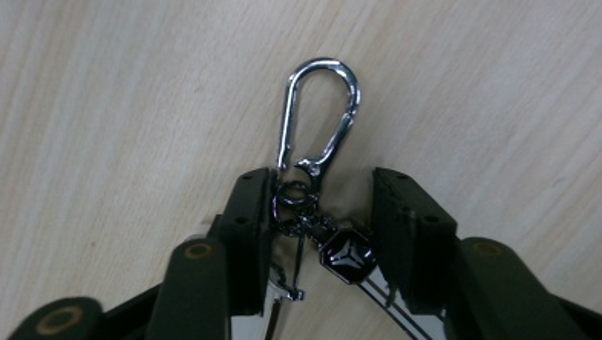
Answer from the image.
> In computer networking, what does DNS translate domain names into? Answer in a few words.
IP addresses
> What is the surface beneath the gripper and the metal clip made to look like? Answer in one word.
Wood
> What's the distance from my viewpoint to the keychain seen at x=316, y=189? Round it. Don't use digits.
ten centimetres
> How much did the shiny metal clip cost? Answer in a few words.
Can't tell from the photo
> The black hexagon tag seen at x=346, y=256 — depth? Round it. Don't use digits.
nine centimetres
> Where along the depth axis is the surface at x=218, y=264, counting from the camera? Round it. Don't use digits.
six centimetres
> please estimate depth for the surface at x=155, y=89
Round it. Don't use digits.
ten centimetres
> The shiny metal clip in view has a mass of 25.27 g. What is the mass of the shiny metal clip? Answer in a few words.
25.27 g
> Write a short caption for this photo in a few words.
Gripper reaching around a keychain
